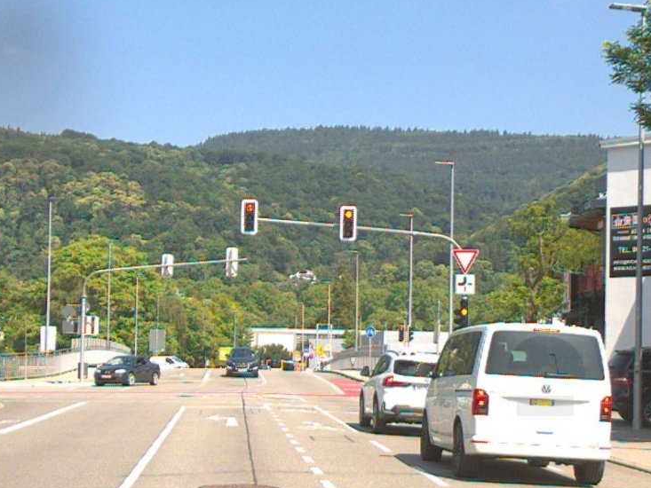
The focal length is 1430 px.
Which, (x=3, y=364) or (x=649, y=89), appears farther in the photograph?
(x=3, y=364)

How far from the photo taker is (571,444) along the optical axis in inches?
701

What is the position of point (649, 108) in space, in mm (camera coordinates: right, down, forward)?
(6343, -2504, 28621)

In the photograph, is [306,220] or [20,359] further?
[20,359]

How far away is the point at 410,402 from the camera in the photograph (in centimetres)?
2813

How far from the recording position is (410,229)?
1807 inches

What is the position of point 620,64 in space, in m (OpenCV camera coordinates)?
(5.58, -3.23, 27.72)

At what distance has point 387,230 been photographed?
46.0 meters

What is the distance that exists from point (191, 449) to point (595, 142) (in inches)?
1006

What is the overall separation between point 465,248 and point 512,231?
7606 mm

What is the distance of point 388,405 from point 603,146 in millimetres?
18157

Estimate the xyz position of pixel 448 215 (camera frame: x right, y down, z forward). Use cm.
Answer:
(387, -85, 4574)

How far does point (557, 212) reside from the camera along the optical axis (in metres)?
59.8

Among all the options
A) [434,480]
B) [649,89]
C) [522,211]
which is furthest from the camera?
[522,211]

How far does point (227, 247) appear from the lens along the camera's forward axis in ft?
228

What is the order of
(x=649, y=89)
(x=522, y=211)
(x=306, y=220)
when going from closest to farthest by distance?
(x=649, y=89)
(x=306, y=220)
(x=522, y=211)

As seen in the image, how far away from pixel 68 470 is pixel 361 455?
514 centimetres

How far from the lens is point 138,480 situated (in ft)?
53.4

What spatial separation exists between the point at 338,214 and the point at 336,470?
2775cm

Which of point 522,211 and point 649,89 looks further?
point 522,211

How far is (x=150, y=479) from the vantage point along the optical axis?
1622 centimetres

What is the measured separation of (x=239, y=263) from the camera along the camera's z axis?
69.7m

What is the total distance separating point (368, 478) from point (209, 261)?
5284cm
